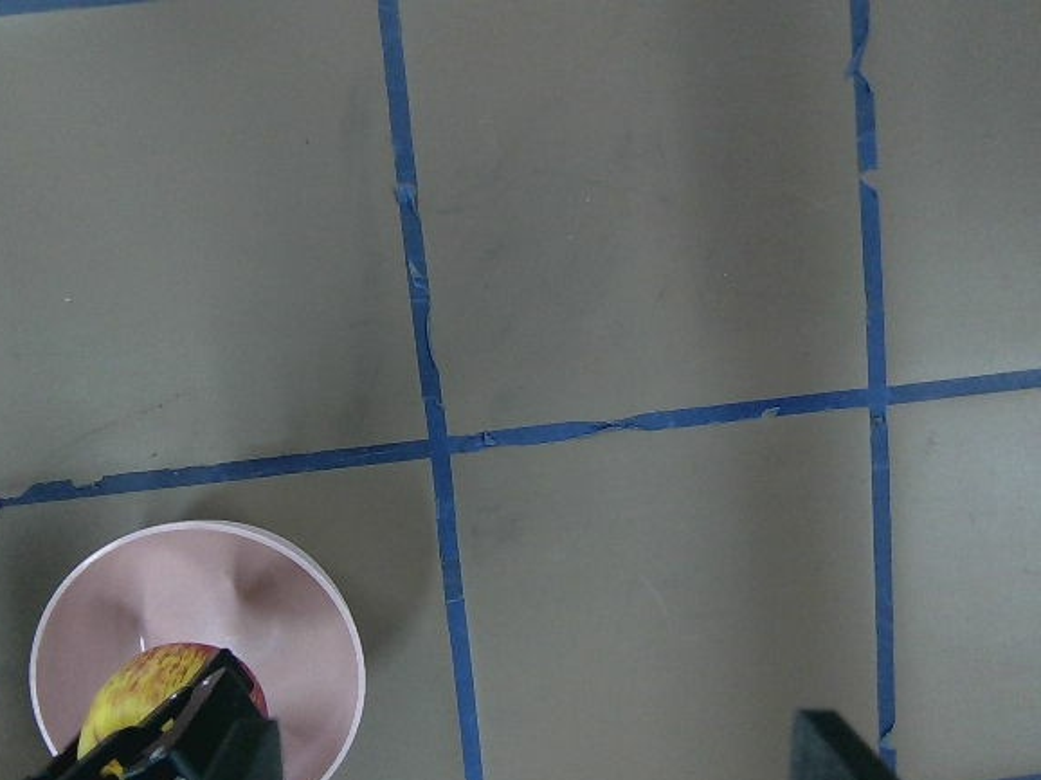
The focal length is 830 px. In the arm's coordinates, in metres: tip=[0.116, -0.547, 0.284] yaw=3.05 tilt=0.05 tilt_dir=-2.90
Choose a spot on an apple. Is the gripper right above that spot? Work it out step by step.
Apple: at (166, 667)
Going straight down, the gripper lands at: (470, 501)
Gap right in the picture: about -0.130 m
Gap up in the picture: about -0.051 m
Picture right, in the arm's axes = (cos(yaw), sin(yaw)) = (cos(3.05), sin(3.05)) = (-0.996, 0.091)
Picture up, in the arm's axes = (-sin(yaw), cos(yaw)) = (-0.091, -0.996)
Move = gap right * picture right + gap up * picture up = -0.130 * (-0.996, 0.091) + (-0.051) * (-0.091, -0.996) = (0.134, 0.039) m
Target = tip + move = (0.116, -0.547) + (0.134, 0.039) = (0.250, -0.508) m
Distance to move = sqrt(0.134^2 + 0.039^2) = 0.140 m
Lined up (within 0.02 m)? 0.140 >= 0.02, so no
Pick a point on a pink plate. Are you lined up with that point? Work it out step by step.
Pink plate: at (235, 586)
Going straight down, the gripper lands at: (470, 501)
Gap right in the picture: about -0.124 m
Gap up in the picture: about -0.042 m
Picture right, in the arm's axes = (cos(yaw), sin(yaw)) = (cos(3.05), sin(3.05)) = (-0.996, 0.091)
Picture up, in the arm's axes = (-sin(yaw), cos(yaw)) = (-0.091, -0.996)
Move = gap right * picture right + gap up * picture up = -0.124 * (-0.996, 0.091) + (-0.042) * (-0.091, -0.996) = (0.127, 0.031) m
Target = tip + move = (0.116, -0.547) + (0.127, 0.031) = (0.243, -0.516) m
Distance to move = sqrt(0.127^2 + 0.031^2) = 0.131 m
Lined up (within 0.02 m)? 0.131 >= 0.02, so no
